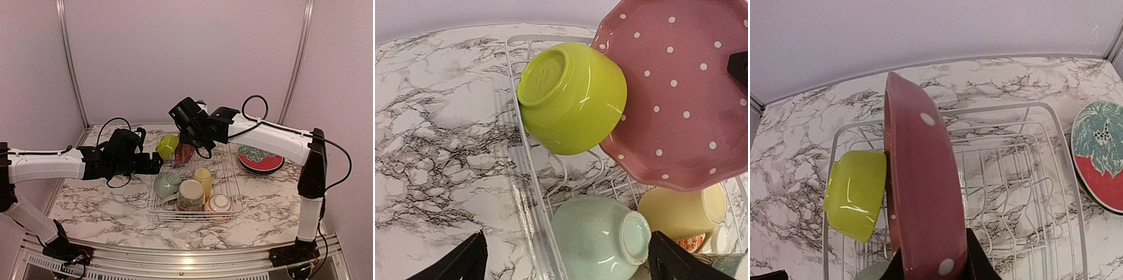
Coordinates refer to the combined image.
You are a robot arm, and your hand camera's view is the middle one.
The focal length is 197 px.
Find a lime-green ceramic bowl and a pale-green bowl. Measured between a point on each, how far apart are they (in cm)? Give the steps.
Lime-green ceramic bowl: at (570, 99), depth ≈ 14.6 cm
Pale-green bowl: at (596, 239), depth ≈ 15.2 cm
Difference across the image ≈ 11.6 cm
Depth difference = 15.2 - 14.6 = 0.6 cm
Straight-line distance = sqrt(difference across the image^2 + depth difference^2) = sqrt(11.6^2 + 0.6^2) = 11.6 cm
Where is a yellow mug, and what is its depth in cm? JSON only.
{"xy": [678, 213], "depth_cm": 18.4}
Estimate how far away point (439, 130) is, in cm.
24.7
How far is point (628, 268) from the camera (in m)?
0.146
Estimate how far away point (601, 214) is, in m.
0.169
